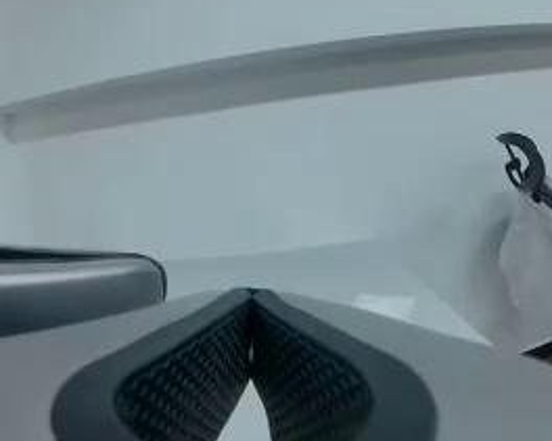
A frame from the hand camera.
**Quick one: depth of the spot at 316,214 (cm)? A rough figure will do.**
About 118cm

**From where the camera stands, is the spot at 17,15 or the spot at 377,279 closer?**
The spot at 377,279

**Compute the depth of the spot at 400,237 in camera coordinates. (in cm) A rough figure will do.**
About 118cm

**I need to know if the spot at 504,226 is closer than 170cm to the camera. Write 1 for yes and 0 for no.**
1

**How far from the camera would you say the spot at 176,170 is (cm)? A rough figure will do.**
About 118cm

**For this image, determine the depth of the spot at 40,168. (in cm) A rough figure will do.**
About 122cm

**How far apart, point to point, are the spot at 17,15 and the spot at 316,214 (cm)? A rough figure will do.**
About 157cm

